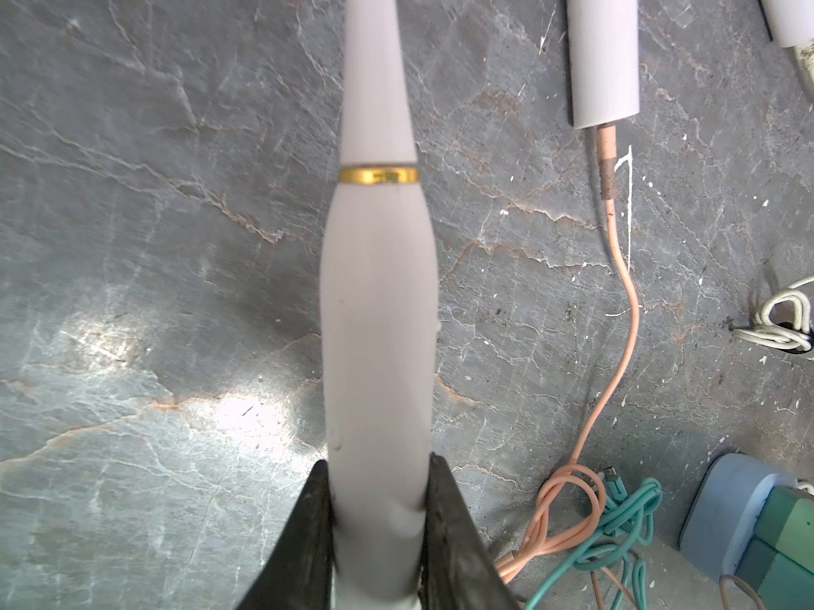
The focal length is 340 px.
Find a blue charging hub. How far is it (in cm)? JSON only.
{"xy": [718, 507], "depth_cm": 26.3}
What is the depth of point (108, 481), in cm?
11.6
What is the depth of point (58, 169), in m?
0.096
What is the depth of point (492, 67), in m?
0.141
